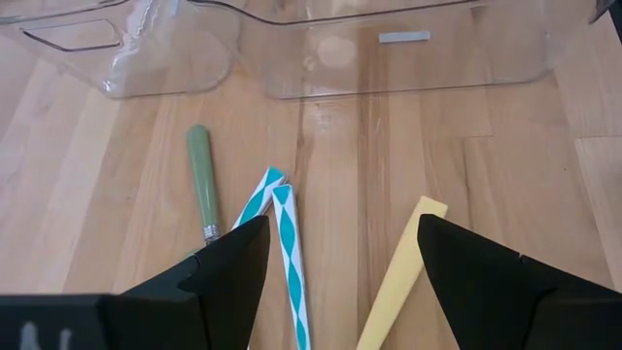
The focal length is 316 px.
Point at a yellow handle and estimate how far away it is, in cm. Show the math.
Position in the image: (400, 277)
Endpoints: (387, 270), (414, 283)
Apparent span = √((414 - 387)² + (283 - 270)²) = 30 px
Actual span ≈ 1.8 cm
Depth = focal length · actual span / apparent span = 316 · 1.8 / 30 = 19.0 cm
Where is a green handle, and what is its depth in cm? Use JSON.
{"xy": [201, 180], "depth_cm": 25.1}
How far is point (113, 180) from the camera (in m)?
0.275
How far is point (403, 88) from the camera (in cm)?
24.7
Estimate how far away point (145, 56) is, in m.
0.246
